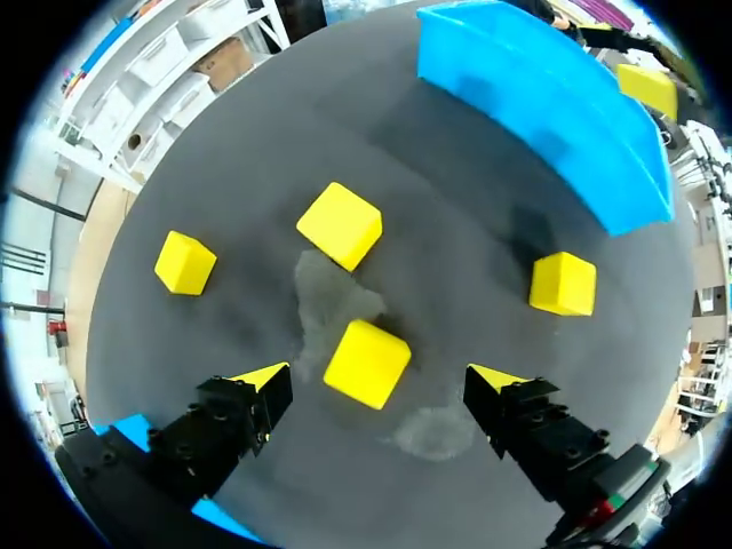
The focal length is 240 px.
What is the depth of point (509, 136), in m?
0.146
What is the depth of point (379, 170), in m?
0.144
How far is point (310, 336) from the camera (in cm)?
13.2
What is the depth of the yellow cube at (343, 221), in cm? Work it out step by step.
True size ≈ 3.1 cm
Edges: (321, 250), (362, 199)
Size in pixels = √((362 − 321)² + (250 − 199)²) = 65 px
Distance = focal length × true size ÷ size in pixels = 240 × 3.1 ÷ 65 = 11.4 cm
